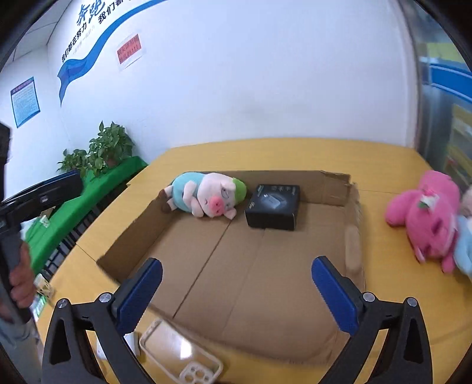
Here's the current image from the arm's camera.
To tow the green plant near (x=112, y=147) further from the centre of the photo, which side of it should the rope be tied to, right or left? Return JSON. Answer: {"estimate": "left"}
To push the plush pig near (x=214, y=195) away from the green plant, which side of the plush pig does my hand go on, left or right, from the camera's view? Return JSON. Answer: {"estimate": "left"}
